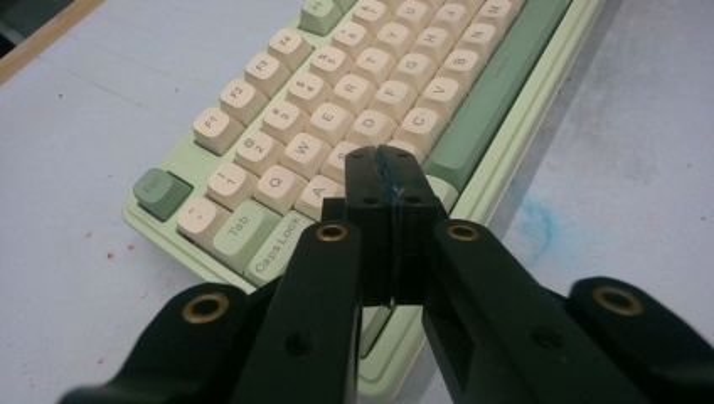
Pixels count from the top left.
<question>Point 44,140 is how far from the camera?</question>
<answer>25.3 centimetres.</answer>
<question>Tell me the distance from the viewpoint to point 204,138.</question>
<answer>16.6 centimetres.</answer>
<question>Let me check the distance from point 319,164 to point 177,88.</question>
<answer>15.5 centimetres.</answer>
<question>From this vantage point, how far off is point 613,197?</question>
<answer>14.9 centimetres.</answer>
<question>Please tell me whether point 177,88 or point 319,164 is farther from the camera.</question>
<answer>Point 177,88.</answer>
